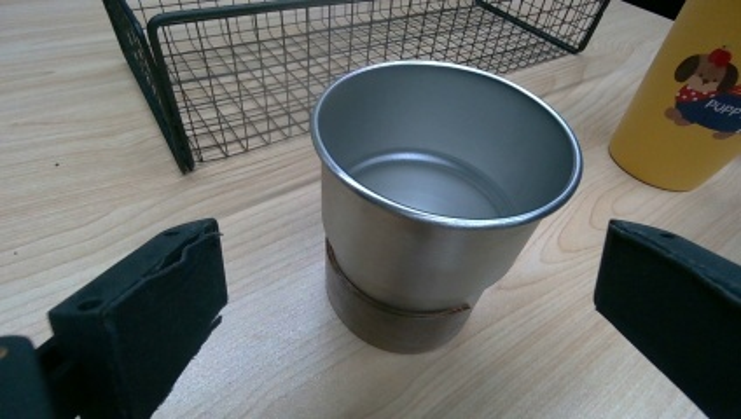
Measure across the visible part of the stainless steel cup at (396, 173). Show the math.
Real span ~ 7.3 cm
Edge pixels: (317, 107), (508, 267)
Span in the image = sqrt((508 - 317)**2 + (267 - 107)**2) = 249 px
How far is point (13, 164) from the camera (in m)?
0.198
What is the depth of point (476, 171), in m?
0.154
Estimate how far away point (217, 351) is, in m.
0.146
